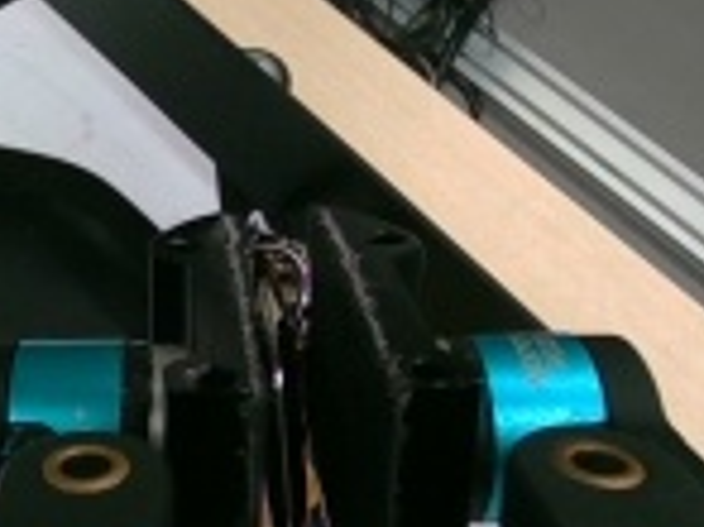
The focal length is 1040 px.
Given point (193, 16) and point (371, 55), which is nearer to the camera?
point (193, 16)

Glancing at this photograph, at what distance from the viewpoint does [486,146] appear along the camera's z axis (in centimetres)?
39.1

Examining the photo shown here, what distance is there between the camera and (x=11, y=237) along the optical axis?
327 mm

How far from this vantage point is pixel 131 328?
316mm

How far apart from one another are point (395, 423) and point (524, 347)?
0.043ft

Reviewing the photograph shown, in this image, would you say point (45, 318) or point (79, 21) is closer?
point (79, 21)

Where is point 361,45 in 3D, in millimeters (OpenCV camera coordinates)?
(2, -83, 404)

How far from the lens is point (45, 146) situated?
345 millimetres

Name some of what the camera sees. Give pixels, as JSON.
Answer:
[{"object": "keys", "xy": [280, 285]}]

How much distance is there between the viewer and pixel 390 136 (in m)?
0.38

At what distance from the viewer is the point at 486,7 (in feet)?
4.13

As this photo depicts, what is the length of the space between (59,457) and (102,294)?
0.26 metres

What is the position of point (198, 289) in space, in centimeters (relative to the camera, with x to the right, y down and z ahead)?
(-1.4, 0.2, 9.4)

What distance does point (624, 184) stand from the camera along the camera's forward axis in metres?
1.17

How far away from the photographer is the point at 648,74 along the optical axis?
4.090ft

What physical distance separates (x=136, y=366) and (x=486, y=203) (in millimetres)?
304

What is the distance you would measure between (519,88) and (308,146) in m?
1.14

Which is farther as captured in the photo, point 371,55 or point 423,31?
point 423,31
